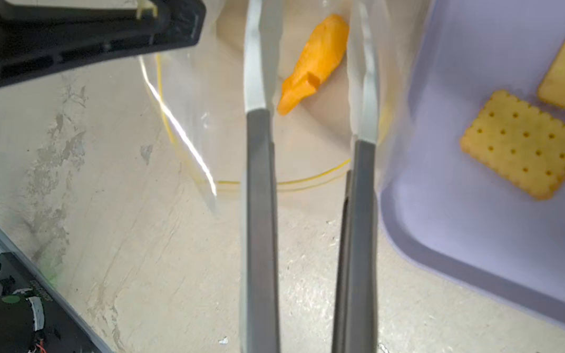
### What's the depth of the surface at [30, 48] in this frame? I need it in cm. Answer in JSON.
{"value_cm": 12.0}

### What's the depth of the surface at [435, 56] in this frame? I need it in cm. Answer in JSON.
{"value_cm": 20.2}

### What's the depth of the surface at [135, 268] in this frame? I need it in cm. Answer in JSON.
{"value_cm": 33.2}

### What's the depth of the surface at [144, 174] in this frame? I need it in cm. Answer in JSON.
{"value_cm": 33.4}

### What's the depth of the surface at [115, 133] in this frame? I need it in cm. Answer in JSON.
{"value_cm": 36.2}

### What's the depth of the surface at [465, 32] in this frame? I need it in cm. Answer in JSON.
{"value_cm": 19.4}

